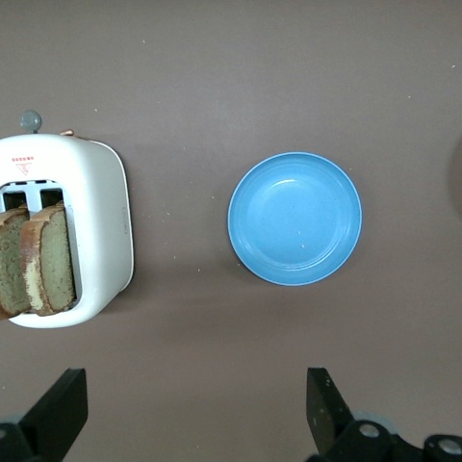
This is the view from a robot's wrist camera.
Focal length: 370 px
<question>Along the gripper's pointing direction, would the blue plate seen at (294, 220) lie beyond a 9 inches advance? Yes or no?</question>
<answer>yes</answer>
<question>How far laterally do the gripper fingers have to travel to be aligned with the blue plate? Reply in plain English.</question>
<answer>About 4.7 inches to the right, I think.</answer>
<question>Is the blue plate higher or lower than the gripper's aim point in the wrist camera, and by what distance? Reply in plain English.</question>
<answer>You need 1.9 inches up.</answer>
